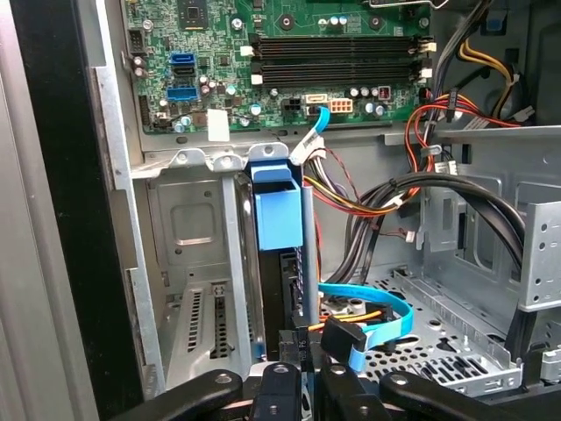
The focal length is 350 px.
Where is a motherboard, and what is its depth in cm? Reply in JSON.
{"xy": [267, 61], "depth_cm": 27.4}
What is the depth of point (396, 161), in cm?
33.1
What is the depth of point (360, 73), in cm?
29.0
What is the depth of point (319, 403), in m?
0.110
